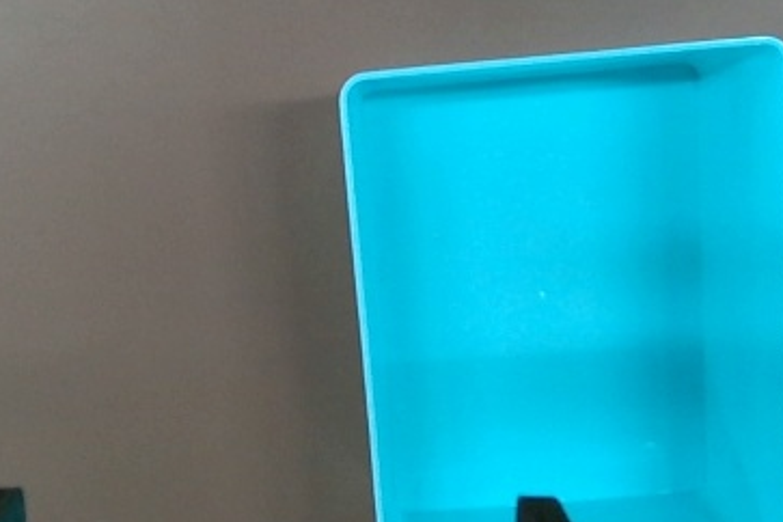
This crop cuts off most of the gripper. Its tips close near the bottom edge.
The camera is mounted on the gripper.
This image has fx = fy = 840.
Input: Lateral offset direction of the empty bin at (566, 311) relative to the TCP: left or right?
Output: right
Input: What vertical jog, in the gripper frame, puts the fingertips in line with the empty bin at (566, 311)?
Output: down: 5.9 cm
